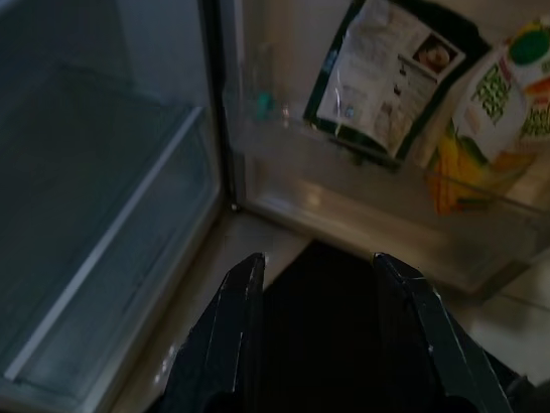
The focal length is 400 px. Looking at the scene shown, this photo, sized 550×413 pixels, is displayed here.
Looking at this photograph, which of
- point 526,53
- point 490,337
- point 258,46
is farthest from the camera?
point 490,337

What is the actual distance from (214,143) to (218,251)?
0.814 ft

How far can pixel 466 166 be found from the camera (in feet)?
1.540

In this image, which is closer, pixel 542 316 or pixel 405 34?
pixel 405 34

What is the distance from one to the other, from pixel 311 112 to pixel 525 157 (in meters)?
0.255

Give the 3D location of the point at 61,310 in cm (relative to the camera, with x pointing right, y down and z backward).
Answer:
(-26.7, 13.1, -50.7)

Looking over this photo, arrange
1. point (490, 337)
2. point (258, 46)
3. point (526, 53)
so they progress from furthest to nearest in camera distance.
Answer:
1. point (490, 337)
2. point (258, 46)
3. point (526, 53)

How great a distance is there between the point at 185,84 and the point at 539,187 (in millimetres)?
539

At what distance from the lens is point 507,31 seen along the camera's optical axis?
0.403 metres

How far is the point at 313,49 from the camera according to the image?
0.542m

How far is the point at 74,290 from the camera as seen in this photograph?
518 mm

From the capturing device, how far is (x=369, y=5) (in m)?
0.454

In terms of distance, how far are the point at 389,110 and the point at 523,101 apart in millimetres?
147

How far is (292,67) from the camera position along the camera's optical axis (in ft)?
1.901

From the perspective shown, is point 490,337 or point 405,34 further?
point 490,337

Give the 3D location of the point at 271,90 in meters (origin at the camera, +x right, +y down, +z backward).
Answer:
(-0.005, -0.173, -0.609)

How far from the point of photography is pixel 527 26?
379mm

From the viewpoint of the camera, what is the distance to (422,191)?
1.771ft

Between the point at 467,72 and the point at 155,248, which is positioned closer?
the point at 467,72

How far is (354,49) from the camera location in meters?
0.490

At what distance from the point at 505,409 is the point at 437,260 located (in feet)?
2.553

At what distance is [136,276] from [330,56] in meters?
0.466

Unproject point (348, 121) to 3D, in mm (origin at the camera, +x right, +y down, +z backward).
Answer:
(89, -104, -495)
